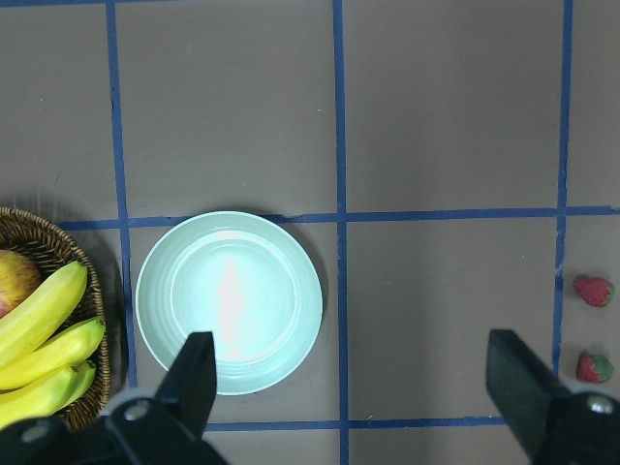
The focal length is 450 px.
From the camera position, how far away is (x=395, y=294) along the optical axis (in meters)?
0.503

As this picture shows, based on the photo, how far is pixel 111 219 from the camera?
1.629ft

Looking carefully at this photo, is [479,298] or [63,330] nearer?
[63,330]

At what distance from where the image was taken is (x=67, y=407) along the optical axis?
1.606 feet

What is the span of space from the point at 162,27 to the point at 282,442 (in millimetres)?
476

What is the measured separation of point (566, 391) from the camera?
0.359 ft

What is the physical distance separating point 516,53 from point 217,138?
33.0cm

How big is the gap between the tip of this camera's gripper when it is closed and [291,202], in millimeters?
344

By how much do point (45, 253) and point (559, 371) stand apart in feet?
1.927

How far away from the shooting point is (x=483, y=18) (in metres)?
0.473

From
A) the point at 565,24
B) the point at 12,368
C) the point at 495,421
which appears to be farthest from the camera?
the point at 495,421

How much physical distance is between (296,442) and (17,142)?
454mm

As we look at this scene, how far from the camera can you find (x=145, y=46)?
0.479 metres

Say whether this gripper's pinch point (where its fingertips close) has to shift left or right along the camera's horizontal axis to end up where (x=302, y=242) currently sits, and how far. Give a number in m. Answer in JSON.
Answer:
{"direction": "left", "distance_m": 0.028}

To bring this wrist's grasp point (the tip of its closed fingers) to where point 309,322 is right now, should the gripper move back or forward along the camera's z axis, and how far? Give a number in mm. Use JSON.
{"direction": "forward", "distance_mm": 328}

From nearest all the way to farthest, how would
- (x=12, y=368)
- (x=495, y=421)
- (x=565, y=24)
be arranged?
(x=12, y=368)
(x=565, y=24)
(x=495, y=421)

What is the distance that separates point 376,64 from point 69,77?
1.075ft

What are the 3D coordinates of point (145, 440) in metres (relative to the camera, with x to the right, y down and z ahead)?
(-0.034, 0.041, 0.088)

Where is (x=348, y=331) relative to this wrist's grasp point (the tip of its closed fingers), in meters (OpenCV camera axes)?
(0.023, 0.074, 0.348)

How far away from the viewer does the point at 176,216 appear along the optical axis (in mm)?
496

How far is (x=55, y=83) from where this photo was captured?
0.483m

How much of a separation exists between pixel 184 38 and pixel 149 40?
0.037m

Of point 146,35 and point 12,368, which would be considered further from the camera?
point 146,35

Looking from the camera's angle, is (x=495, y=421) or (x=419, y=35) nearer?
(x=419, y=35)

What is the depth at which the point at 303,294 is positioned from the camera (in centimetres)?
48.8

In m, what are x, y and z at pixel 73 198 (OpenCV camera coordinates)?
(-0.267, -0.036, 0.494)

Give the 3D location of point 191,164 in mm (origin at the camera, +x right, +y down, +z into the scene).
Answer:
(-137, -72, 490)
